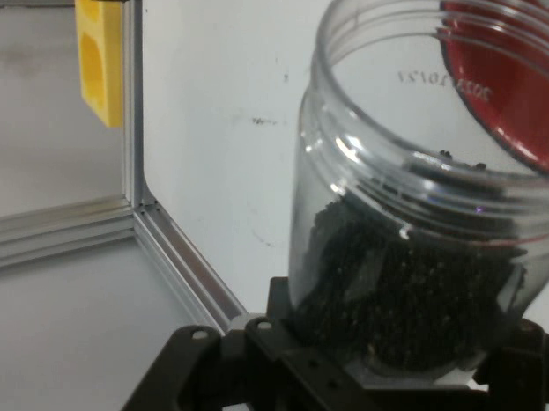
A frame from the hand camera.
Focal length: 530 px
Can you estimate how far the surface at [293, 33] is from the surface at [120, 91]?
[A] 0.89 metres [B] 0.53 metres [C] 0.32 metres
[B] 0.53 metres
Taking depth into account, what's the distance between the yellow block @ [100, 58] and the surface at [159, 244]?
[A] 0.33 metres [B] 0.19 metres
[A] 0.33 metres
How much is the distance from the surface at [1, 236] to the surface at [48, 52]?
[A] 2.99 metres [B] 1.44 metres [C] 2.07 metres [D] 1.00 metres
[D] 1.00 metres
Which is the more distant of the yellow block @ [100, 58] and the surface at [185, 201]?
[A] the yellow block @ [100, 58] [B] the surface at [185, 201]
[A] the yellow block @ [100, 58]
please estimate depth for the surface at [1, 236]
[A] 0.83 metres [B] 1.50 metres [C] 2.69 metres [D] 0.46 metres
[A] 0.83 metres
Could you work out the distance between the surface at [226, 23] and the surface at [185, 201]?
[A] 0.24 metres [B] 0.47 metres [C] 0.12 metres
[A] 0.24 metres
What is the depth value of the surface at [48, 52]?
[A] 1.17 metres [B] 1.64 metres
[B] 1.64 metres
